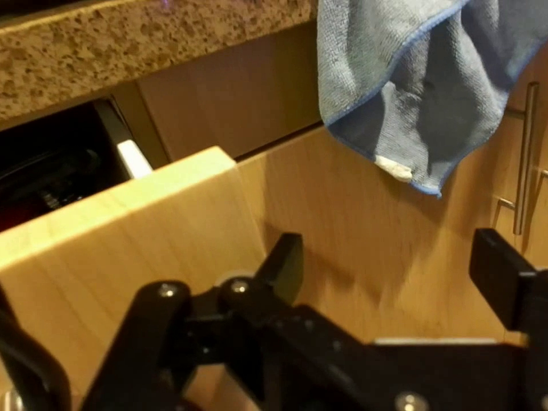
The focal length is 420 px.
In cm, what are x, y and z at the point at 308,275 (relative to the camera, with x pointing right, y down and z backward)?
(3.6, 7.2, -42.5)

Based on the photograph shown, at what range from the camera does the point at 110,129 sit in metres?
0.30

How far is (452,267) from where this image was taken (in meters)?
0.55

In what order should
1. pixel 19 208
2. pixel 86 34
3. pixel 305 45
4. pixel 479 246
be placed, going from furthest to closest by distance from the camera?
pixel 19 208
pixel 305 45
pixel 86 34
pixel 479 246

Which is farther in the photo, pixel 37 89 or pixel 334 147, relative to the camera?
pixel 334 147

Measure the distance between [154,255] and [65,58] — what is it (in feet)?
0.45

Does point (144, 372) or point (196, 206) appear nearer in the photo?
point (144, 372)

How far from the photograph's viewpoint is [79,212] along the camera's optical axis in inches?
5.63

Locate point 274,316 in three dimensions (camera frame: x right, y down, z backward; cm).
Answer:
(0.0, 2.7, -10.2)

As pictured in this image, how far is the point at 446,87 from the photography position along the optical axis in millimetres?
345

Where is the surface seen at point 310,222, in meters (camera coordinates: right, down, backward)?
(0.035, 0.016, -0.395)

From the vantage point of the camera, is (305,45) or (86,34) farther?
(305,45)

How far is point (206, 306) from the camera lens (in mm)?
114

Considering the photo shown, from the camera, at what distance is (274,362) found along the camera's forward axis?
0.10 meters

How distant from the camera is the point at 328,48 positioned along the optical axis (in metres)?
0.28

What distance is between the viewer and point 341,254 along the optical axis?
0.43m

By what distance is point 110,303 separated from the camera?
0.495 feet

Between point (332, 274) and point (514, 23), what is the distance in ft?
0.94

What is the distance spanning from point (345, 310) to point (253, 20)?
13.16 inches

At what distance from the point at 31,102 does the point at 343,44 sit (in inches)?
7.35

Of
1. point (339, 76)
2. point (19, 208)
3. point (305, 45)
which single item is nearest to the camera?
point (339, 76)

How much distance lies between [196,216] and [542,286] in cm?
11.1

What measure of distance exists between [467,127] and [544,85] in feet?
0.67
